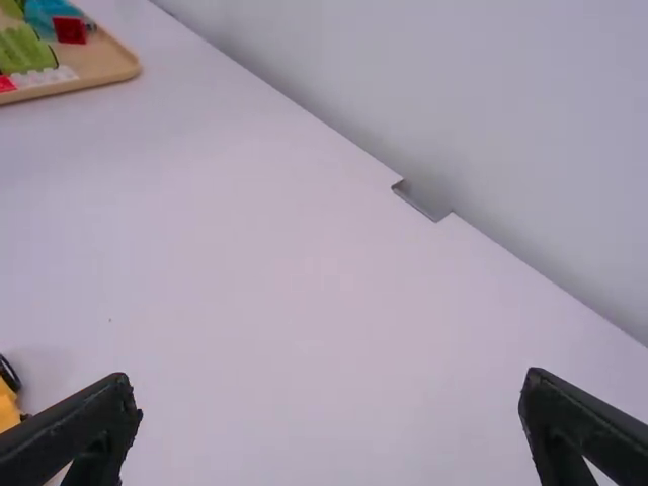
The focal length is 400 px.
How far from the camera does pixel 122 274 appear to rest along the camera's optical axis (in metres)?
0.306

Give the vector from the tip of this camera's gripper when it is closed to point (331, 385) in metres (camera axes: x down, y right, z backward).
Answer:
(0.060, 0.004, -0.178)

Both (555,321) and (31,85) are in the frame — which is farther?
(31,85)

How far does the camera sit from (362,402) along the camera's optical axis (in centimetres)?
26.8

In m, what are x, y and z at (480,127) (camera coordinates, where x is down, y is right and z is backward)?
(-0.119, 0.153, -0.390)

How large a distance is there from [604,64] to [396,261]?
0.730 ft

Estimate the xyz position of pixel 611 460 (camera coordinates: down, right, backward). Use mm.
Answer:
(35, 48, -65)

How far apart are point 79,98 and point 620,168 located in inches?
21.81

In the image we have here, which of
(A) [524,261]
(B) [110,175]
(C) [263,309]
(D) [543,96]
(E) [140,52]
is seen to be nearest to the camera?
(C) [263,309]

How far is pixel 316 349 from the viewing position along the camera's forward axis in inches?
11.38

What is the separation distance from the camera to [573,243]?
37.2 centimetres

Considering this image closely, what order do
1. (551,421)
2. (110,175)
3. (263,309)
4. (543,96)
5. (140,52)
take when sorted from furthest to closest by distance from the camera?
(140,52) > (110,175) > (543,96) > (263,309) > (551,421)

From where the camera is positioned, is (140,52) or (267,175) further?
(140,52)

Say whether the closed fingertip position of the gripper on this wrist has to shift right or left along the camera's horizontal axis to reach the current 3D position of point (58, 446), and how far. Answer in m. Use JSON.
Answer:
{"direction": "left", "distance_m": 0.048}

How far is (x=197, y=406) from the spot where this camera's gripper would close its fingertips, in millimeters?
186

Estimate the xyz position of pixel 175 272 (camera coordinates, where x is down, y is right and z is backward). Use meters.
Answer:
(0.020, -0.119, -0.315)

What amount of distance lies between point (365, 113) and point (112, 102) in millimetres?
298

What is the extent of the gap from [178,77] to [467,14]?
0.366 metres

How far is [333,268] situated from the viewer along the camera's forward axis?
0.344 meters

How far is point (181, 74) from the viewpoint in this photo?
531 mm

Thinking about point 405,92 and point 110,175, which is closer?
point 110,175

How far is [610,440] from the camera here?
0.065m

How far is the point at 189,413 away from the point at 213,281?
103 millimetres

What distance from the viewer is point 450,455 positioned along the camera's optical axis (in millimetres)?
254

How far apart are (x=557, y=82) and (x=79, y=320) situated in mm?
415

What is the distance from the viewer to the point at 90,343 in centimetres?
26.6

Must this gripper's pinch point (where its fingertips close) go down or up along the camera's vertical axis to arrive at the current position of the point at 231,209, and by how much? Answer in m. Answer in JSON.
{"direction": "up", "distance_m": 0.071}
